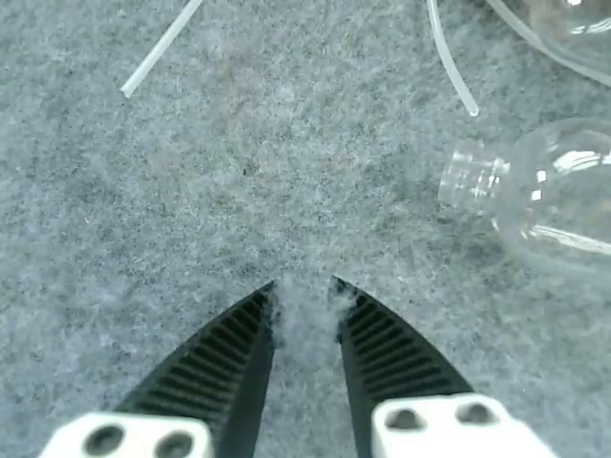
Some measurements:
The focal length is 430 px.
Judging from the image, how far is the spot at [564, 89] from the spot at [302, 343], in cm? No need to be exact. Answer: Roughly 12 cm
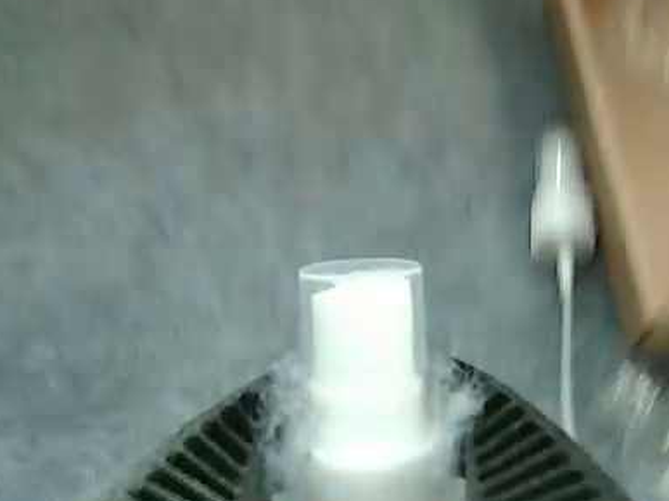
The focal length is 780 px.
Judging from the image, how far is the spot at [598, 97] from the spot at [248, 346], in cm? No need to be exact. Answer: Roughly 15 cm
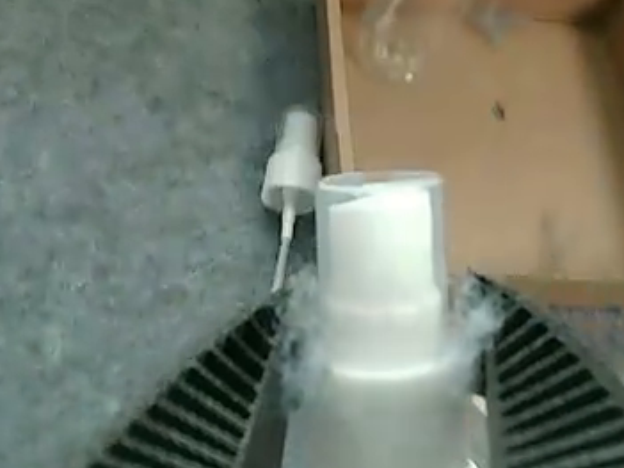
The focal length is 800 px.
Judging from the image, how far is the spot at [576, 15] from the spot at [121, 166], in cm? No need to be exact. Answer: Roughly 22 cm
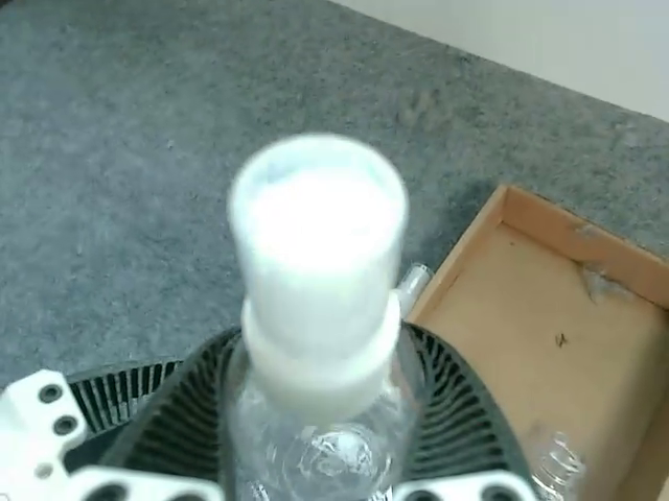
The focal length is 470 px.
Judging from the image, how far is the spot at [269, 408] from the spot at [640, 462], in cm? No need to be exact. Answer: Roughly 25 cm
